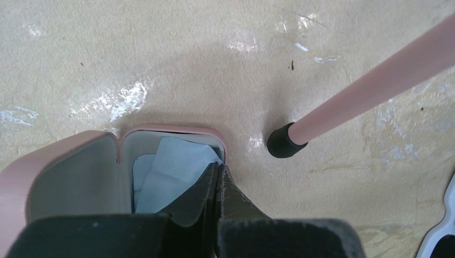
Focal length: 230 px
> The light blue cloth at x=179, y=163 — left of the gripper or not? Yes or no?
yes
